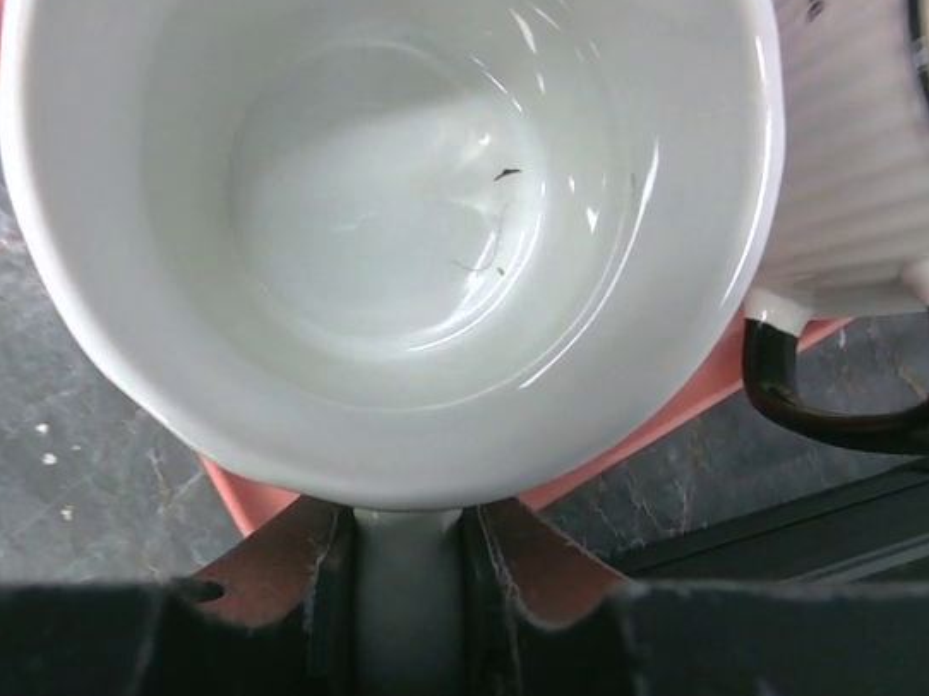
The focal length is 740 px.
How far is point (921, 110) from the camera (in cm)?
11.2
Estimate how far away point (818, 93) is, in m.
0.13
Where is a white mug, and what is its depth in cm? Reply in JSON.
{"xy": [389, 172], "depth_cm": 12.2}
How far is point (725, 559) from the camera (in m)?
0.18
